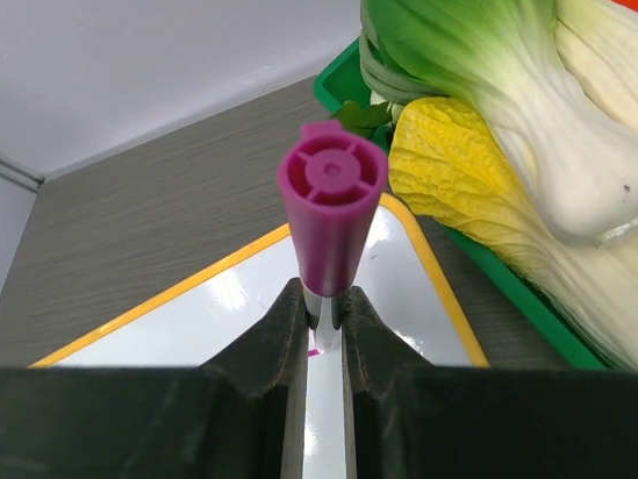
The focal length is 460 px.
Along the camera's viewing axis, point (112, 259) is 58 cm out.
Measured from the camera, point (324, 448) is 22 cm away.
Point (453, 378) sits 3 cm from the camera.
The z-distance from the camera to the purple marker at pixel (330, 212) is 6 cm.
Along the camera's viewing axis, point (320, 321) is 12 cm out.
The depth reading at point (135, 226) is 59 cm.
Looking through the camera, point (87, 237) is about 63 cm away.
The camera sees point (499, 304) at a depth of 32 cm.
